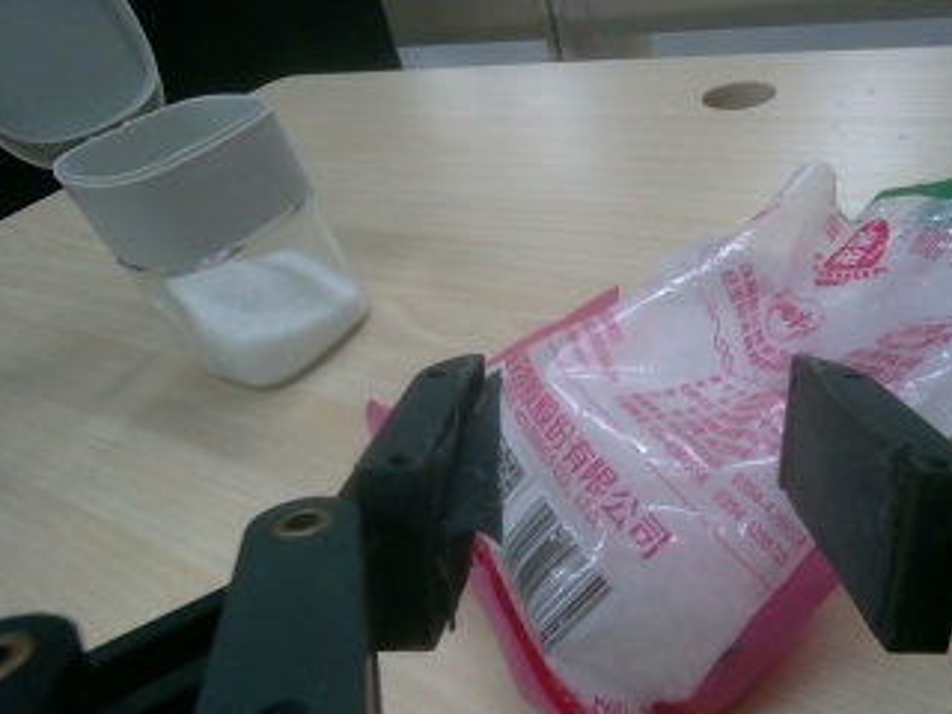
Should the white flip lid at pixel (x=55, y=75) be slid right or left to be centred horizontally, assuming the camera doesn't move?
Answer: right
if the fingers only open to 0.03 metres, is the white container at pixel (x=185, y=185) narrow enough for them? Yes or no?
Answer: no
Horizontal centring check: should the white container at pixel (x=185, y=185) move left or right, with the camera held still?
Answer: right
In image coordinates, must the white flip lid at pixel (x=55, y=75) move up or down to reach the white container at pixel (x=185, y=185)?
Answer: down
